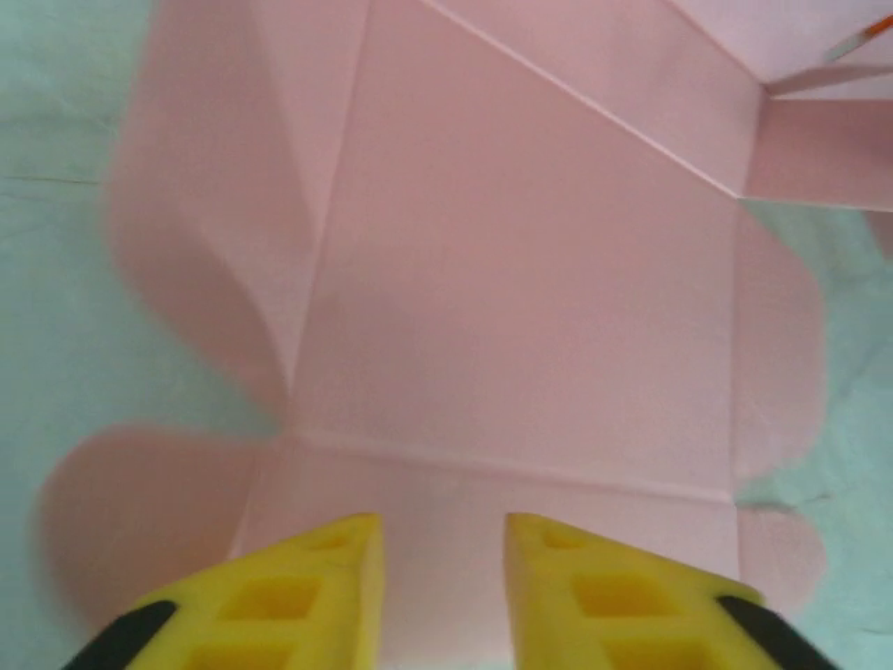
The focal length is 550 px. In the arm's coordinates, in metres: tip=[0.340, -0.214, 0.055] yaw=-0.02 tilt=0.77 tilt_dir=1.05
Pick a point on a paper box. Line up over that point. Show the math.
Paper box: pixel (516, 279)
Where the gripper would land: (375, 520)
Offset right in the image ≈ 0.038 m
Offset up in the image ≈ 0.061 m
Image right, in the arm's axes = (cos(yaw), sin(yaw)) = (cos(-0.02), sin(-0.02)) = (1.000, -0.020)
Image up, in the arm's axes = (-sin(yaw), cos(yaw)) = (0.020, 1.000)
Move = offset right × image right + offset up × image up = 0.038 × (1.000, -0.020) + 0.061 × (0.020, 1.000) = (0.039, 0.060) m
Target = tip + move = (0.340, -0.214) + (0.039, 0.060) = (0.379, -0.154) m
Length of the move = √(0.039² + 0.060²) = 0.072 m
Already lined up (within 0.02 m)? 0.072 ≥ 0.02, so no
